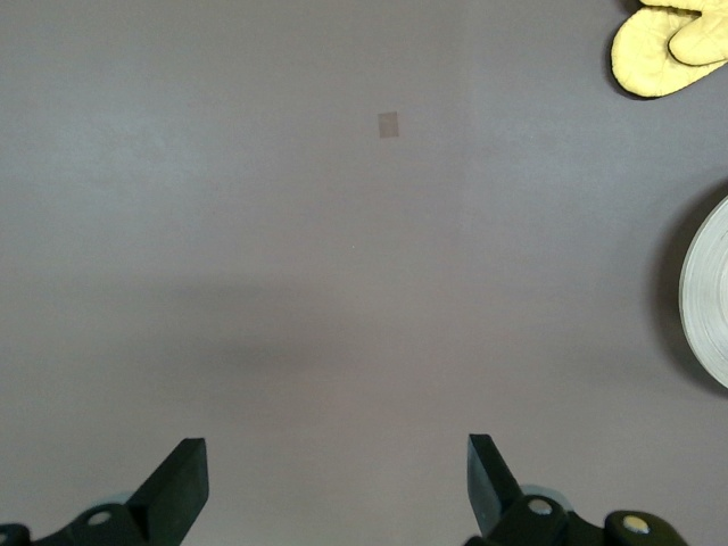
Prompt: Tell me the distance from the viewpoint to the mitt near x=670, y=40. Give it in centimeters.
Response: 49.1 cm.

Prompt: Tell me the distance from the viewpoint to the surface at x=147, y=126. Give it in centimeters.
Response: 56.2 cm.

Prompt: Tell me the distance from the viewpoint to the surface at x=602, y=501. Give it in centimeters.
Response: 59.3 cm.

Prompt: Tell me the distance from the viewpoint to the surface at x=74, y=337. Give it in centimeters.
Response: 61.3 cm.

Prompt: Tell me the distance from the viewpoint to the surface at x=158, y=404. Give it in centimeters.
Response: 61.9 cm.

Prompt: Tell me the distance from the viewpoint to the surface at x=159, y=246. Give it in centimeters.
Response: 58.4 cm.

